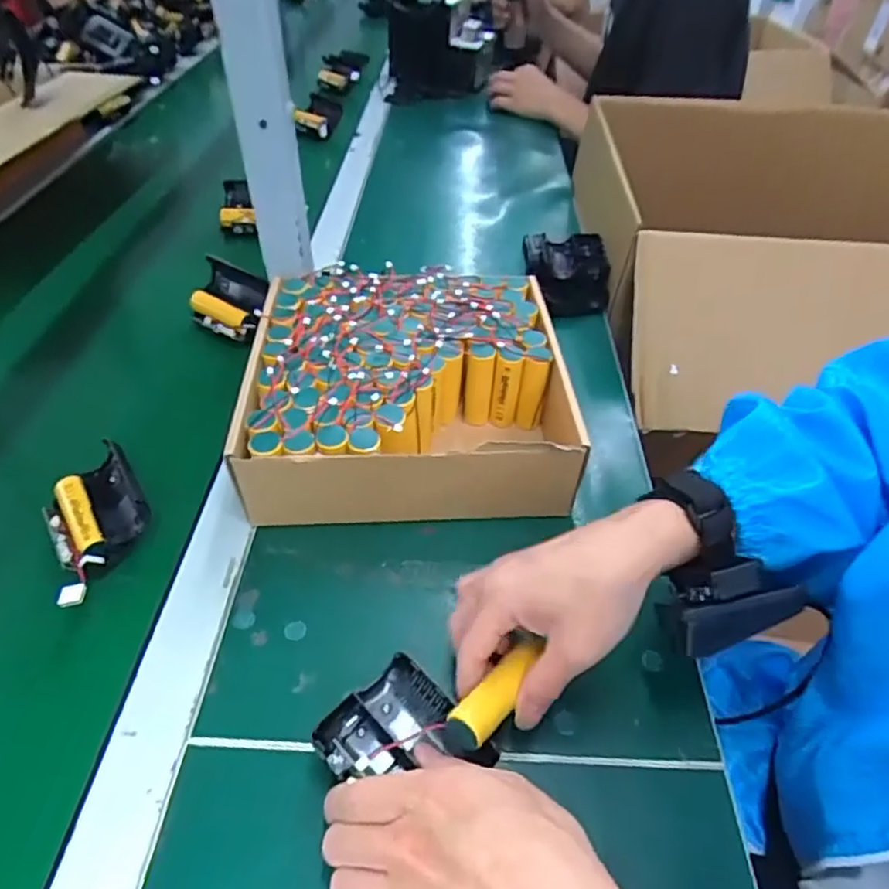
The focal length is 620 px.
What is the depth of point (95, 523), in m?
0.408
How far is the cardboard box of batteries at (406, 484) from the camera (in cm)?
50.1
